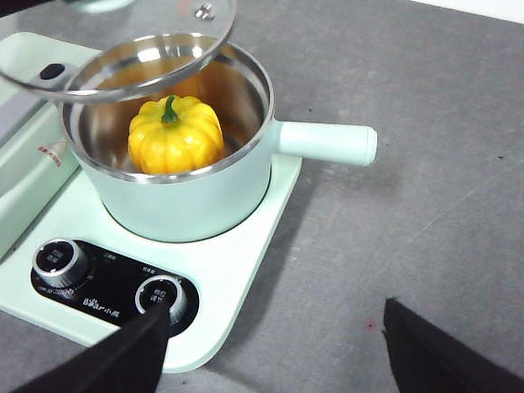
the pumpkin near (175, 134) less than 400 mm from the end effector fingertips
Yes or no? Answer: Yes
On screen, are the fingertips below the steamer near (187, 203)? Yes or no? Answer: Yes.
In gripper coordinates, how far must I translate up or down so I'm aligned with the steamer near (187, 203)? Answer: You'd move 26 mm down.
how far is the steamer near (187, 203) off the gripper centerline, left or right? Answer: Roughly 63 mm to the left.
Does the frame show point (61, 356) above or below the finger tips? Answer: In the frame, point (61, 356) is below the finger tips.
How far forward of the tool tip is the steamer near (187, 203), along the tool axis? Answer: About 172 mm along the axis.
